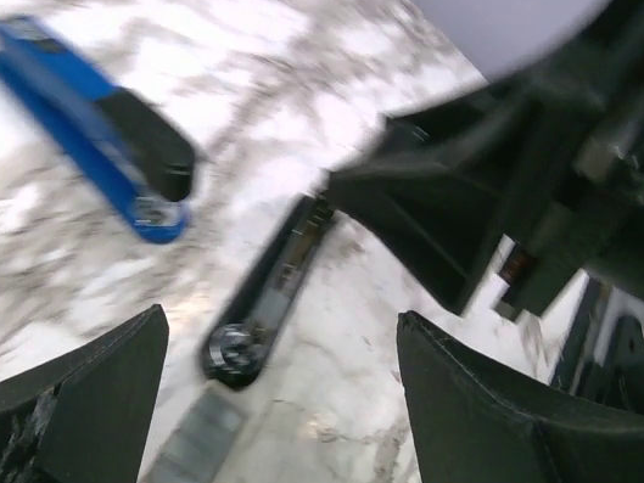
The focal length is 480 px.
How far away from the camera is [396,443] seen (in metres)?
0.290

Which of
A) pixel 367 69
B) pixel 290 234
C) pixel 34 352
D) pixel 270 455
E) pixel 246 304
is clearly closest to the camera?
pixel 34 352

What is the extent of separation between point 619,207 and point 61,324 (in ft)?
0.773

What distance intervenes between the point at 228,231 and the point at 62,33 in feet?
0.576

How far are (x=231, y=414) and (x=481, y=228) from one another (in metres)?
0.166

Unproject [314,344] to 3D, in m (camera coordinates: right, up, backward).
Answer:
(-0.005, -0.065, -0.296)

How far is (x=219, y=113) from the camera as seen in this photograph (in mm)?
351

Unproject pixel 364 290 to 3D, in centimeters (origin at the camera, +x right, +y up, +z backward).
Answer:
(3.0, -3.5, -33.8)

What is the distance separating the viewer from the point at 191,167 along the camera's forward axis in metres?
0.241

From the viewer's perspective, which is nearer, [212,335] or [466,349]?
[466,349]

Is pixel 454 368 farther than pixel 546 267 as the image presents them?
No

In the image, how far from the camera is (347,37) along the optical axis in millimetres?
488

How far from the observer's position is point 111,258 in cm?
25.8

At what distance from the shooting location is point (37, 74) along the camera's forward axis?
0.252 meters

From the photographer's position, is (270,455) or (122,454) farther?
(270,455)

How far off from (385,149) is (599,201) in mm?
90

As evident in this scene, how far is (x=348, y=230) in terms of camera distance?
358 millimetres

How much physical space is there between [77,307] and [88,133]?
0.102m

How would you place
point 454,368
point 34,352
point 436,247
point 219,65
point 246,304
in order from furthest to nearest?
point 219,65 > point 246,304 > point 34,352 > point 436,247 > point 454,368

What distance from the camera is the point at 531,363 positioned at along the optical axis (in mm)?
388

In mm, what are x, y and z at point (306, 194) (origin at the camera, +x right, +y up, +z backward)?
(-12, 35, -355)

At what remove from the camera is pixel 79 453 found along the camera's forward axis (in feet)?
0.288

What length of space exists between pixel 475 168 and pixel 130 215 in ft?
0.653
